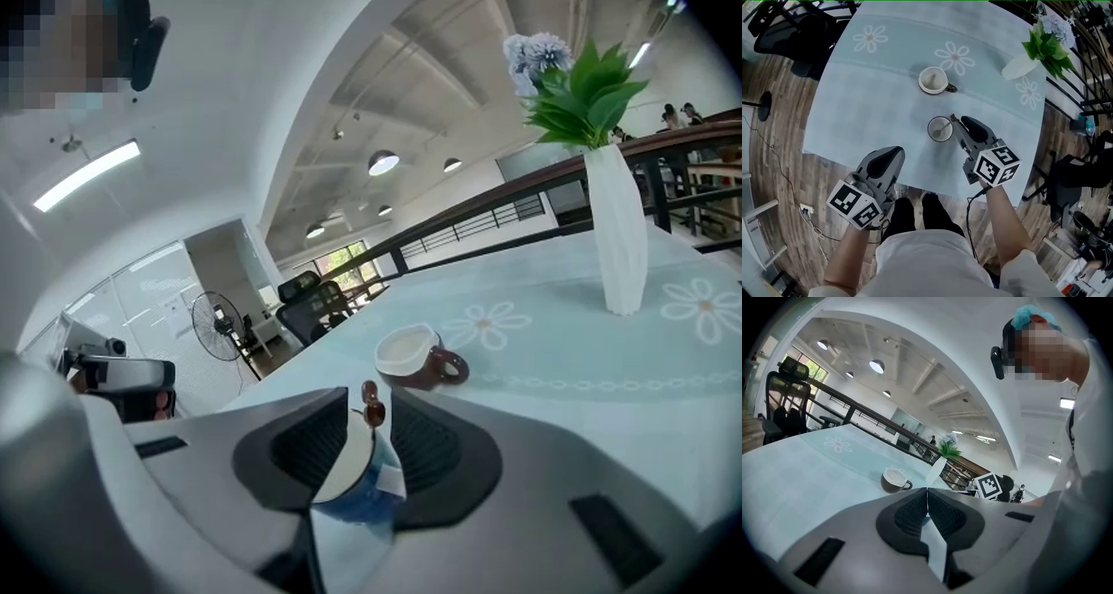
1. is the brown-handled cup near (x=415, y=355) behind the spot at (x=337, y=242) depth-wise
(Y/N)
N
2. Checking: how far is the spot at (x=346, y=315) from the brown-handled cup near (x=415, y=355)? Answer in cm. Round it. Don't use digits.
one hundred twenty-five centimetres
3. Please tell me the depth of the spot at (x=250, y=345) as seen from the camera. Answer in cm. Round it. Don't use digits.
four hundred eighteen centimetres
